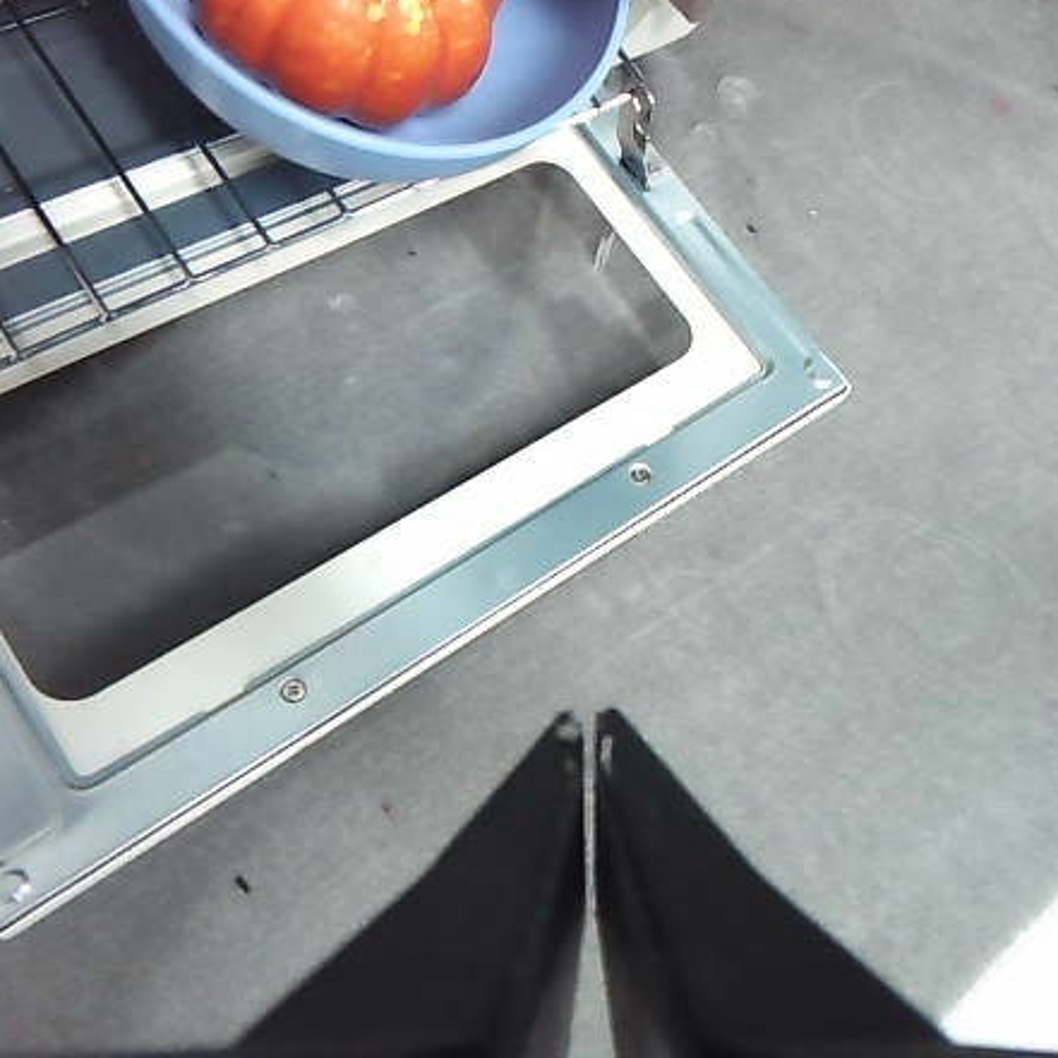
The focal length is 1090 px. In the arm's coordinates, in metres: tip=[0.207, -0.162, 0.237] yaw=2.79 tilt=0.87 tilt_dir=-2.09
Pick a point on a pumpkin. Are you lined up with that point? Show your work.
Pumpkin: at (344, 5)
Going straight down, the gripper lands at: (446, 947)
Gap right in the picture ≈ -0.048 m
Gap up in the picture ≈ 0.199 m
Picture right, in the arm's axes = (cos(yaw), sin(yaw)) = (cos(2.79), sin(2.79)) = (-0.939, 0.344)
Picture up, in the arm's axes = (-sin(yaw), cos(yaw)) = (-0.344, -0.939)
Move = gap right × picture right + gap up × picture up = -0.048 × (-0.939, 0.344) + 0.199 × (-0.344, -0.939) = (-0.023, -0.203) m
Goal = tip + move = (0.207, -0.162) + (-0.023, -0.203) = (0.184, -0.365) m
Distance to move = √((-0.023)² + (-0.203)²) = 0.204 m
Lined up (within 0.02 m)? 0.204 ≥ 0.02, so no
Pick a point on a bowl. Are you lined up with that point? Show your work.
Bowl: at (538, 75)
Going straight down, the gripper lands at: (446, 947)
Gap right in the picture ≈ 0.004 m
Gap up in the picture ≈ 0.220 m
Picture right, in the arm's axes = (cos(yaw), sin(yaw)) = (cos(2.79), sin(2.79)) = (-0.939, 0.344)
Picture up, in the arm's axes = (-sin(yaw), cos(yaw)) = (-0.344, -0.939)
Move = gap right × picture right + gap up × picture up = 0.004 × (-0.939, 0.344) + 0.220 × (-0.344, -0.939) = (-0.079, -0.205) m
Goal = tip + move = (0.207, -0.162) + (-0.079, -0.205) = (0.128, -0.367) m
Distance to move = √((-0.079)² + (-0.205)²) = 0.220 m
Lined up (within 0.02 m)? 0.220 ≥ 0.02, so no
